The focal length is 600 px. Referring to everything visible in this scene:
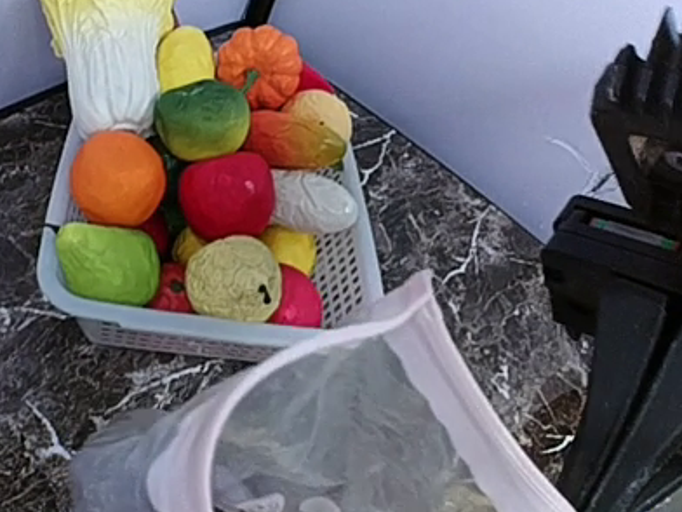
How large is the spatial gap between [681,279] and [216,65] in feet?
1.527

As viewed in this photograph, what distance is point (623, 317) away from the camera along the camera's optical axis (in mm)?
149

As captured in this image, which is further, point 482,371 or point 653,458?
point 482,371

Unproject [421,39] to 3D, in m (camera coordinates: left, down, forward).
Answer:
(-0.121, -0.317, 0.834)

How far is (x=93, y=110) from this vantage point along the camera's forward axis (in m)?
0.428

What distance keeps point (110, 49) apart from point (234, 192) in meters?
0.161

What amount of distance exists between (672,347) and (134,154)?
14.83 inches

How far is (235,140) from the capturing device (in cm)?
44.7

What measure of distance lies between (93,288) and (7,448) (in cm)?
14.2

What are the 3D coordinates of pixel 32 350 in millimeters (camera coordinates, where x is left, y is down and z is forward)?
(249, 77, 435)

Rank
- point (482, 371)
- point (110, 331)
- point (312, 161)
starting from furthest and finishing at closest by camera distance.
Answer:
1. point (482, 371)
2. point (312, 161)
3. point (110, 331)

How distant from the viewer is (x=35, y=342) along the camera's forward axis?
44.1cm

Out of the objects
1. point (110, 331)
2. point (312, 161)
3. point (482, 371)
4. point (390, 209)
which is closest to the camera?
point (110, 331)

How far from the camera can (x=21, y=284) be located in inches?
18.39

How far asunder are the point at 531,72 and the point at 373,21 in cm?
25.2

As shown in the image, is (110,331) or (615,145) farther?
(110,331)

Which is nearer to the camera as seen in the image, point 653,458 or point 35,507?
point 653,458

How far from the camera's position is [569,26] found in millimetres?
715

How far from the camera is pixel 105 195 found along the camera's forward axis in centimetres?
40.0

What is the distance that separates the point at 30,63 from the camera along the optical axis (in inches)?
23.37

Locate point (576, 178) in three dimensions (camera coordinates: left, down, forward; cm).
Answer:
(-34.1, -11.1, 81.4)

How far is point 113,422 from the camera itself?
1.404 feet

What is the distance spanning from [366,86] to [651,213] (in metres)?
0.835
